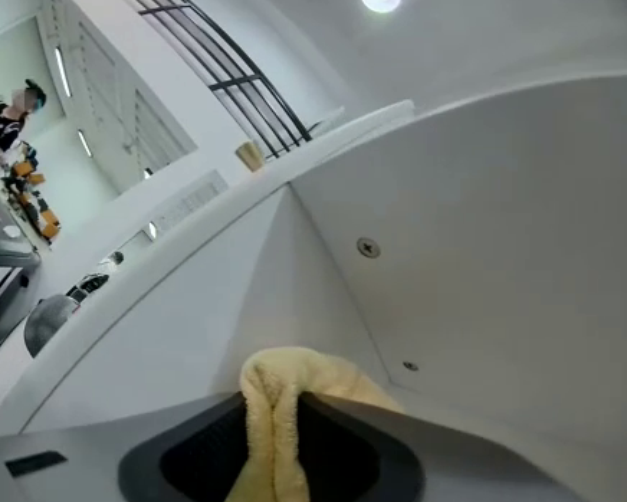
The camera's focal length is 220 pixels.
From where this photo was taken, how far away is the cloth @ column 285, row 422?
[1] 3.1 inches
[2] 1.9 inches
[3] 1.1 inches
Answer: 1
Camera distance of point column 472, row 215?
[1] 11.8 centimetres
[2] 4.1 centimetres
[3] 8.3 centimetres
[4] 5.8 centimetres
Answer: 3
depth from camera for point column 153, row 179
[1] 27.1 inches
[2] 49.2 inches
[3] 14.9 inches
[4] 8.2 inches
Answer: 2
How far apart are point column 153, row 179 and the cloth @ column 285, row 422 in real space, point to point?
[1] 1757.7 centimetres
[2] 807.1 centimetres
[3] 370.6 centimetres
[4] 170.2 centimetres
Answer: 4
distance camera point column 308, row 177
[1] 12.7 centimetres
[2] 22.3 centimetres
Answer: 1
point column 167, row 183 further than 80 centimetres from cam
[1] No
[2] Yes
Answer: 2
